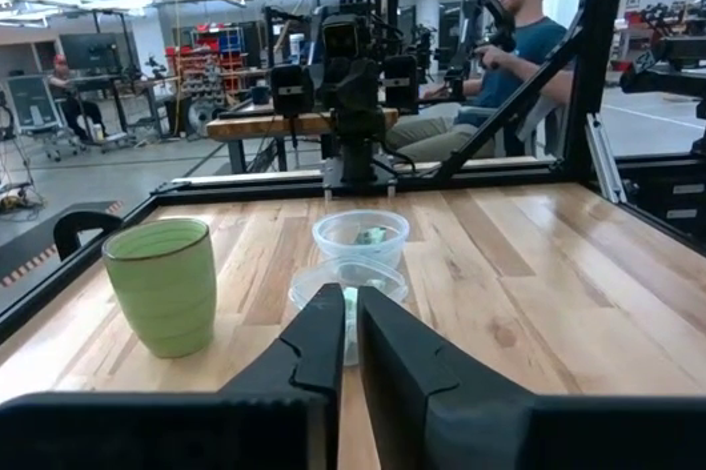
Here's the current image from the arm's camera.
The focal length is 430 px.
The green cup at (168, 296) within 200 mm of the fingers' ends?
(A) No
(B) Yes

A

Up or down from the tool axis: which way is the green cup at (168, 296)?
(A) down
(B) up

A

